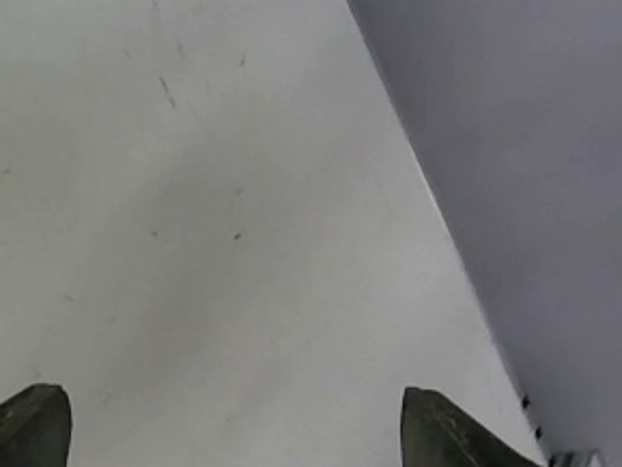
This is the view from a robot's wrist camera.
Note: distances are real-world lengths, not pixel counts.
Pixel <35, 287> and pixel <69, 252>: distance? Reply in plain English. Pixel <35, 287> and pixel <69, 252> are 2.1 cm apart.
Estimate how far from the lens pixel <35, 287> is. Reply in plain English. Measured from the camera, pixel <35, 287> is 28.0 cm away.
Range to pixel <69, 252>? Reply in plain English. Along the camera's viewing axis, pixel <69, 252> is 29.6 cm out.
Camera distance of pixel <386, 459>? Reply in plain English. Pixel <386, 459> lies at roughly 43.9 cm from the camera.
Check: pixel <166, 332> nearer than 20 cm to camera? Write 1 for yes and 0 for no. 0
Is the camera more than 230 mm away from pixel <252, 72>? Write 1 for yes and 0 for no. 1
